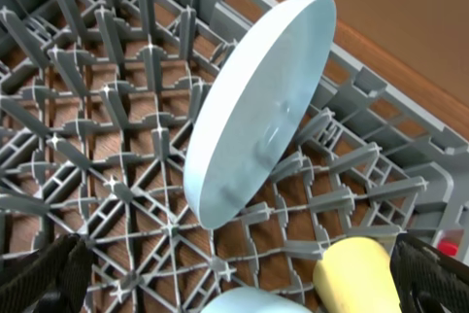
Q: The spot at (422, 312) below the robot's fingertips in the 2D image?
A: Yes.
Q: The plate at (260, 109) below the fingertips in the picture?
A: No.
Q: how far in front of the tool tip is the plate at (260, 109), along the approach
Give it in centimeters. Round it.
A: 19 centimeters from the fingertips.
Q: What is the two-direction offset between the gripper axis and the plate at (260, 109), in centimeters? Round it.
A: The gripper should go 2 centimeters to the right and 3 centimeters down.
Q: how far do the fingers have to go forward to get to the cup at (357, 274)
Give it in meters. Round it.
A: That'd be 0.11 meters.
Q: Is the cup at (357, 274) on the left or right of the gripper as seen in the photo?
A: Right, that's it.
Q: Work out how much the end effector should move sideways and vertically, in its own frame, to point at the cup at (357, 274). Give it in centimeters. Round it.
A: The alignment correction needed for the cup at (357, 274) in the tool frame is 9 centimeters to the right and 13 centimeters down.
